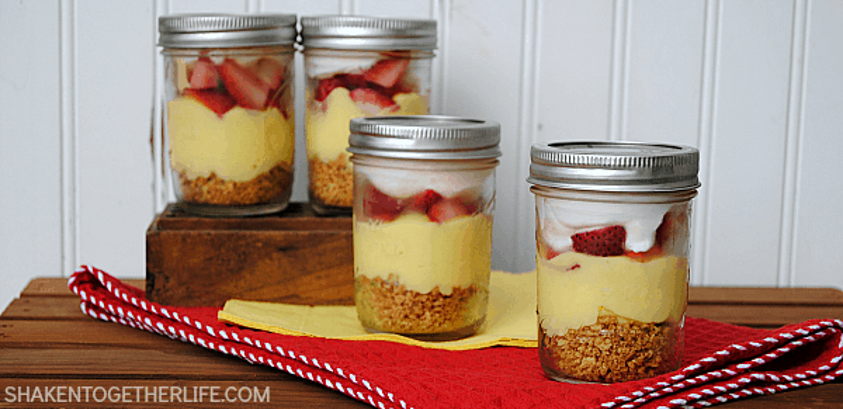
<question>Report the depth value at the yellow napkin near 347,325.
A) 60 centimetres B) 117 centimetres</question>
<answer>A</answer>
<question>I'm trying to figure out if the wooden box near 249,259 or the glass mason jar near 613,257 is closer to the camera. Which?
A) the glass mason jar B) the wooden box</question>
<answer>A</answer>
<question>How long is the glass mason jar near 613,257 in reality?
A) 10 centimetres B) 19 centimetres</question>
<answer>A</answer>
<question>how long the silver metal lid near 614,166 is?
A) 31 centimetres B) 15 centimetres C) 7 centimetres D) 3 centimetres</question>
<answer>C</answer>
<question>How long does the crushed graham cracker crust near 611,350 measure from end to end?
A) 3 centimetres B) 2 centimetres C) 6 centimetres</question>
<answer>C</answer>
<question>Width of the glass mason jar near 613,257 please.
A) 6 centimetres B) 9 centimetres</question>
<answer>A</answer>
